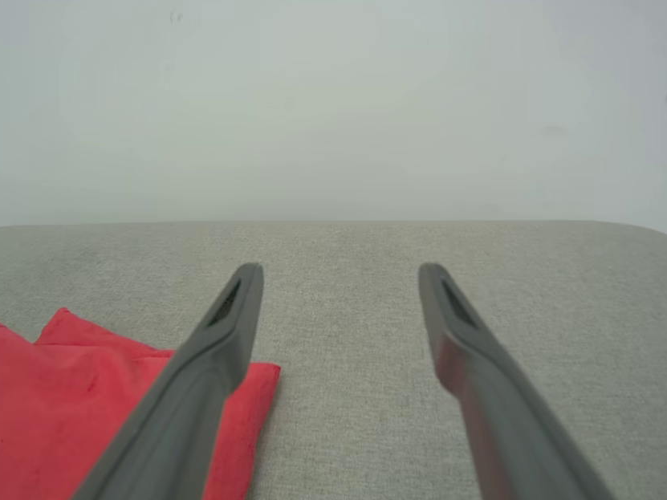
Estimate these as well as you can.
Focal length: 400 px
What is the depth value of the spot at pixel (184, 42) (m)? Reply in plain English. Its depth is about 0.575 meters.
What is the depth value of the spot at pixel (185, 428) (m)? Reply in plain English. Its depth is about 0.065 meters.
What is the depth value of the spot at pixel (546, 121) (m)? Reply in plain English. Its depth is about 0.572 meters.
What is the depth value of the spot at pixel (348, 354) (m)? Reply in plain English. Its depth is about 0.303 meters.
